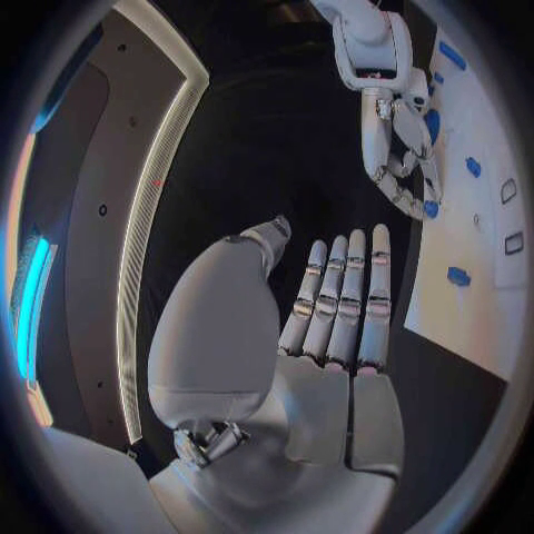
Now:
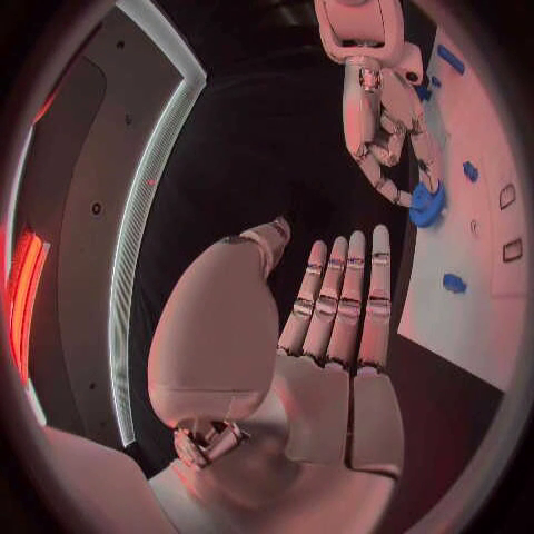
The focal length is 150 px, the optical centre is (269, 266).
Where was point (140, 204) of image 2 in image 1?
[146, 204]
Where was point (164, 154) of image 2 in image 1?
[168, 154]
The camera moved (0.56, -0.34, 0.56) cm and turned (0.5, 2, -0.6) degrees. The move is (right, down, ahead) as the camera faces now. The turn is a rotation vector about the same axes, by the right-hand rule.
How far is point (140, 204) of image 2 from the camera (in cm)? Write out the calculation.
Match in image 1: (146, 204)
Lens distortion: too large to triangulate
Depth ≈ 83.4 cm
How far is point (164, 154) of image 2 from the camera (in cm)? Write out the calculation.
Match in image 1: (168, 154)
Lens distortion: too large to triangulate
Depth ≈ 88.6 cm
